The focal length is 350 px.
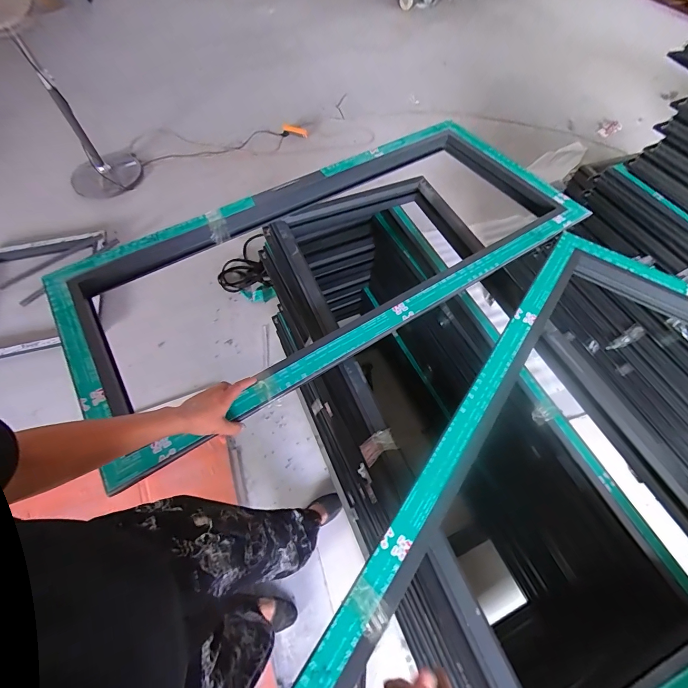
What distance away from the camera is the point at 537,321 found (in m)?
0.778

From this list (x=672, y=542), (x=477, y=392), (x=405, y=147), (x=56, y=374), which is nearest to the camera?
(x=477, y=392)

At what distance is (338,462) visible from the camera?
4.121ft

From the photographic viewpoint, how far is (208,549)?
21.48 inches

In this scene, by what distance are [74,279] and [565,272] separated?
1.180 meters

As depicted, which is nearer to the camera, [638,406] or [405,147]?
[405,147]

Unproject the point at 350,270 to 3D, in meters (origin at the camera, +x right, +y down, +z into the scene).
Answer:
(0.027, -0.303, 1.434)

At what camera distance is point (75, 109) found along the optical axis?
6.859ft

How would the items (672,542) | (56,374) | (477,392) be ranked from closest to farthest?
1. (477,392)
2. (672,542)
3. (56,374)

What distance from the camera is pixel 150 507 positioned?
547 millimetres

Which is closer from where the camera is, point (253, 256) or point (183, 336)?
point (183, 336)

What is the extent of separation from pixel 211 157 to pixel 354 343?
2.419 metres

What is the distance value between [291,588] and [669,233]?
5.857 feet

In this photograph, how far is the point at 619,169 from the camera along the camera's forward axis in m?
1.230

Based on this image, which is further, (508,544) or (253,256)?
(253,256)

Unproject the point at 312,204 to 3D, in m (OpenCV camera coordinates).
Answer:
(-0.096, -0.427, 1.067)

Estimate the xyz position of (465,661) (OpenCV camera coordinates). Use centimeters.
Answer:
(19.8, 51.6, 56.5)

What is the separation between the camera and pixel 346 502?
4.290ft

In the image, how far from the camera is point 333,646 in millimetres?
493

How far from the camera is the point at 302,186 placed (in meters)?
1.037

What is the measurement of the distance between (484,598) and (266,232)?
146.9cm

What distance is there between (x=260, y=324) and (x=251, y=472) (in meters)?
0.708

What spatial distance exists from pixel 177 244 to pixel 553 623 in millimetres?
1482
